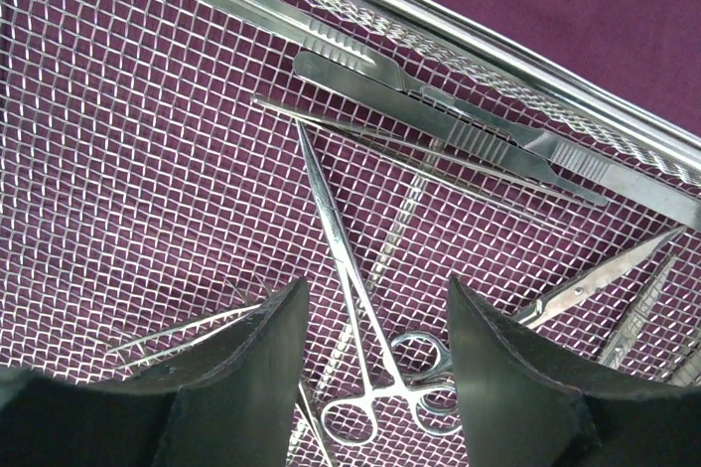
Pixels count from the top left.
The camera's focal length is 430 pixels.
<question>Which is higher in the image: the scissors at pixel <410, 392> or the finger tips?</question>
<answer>the finger tips</answer>
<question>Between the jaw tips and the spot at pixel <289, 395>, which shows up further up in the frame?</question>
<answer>the jaw tips</answer>
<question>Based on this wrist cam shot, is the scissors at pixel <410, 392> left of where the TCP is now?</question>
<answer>nope</answer>
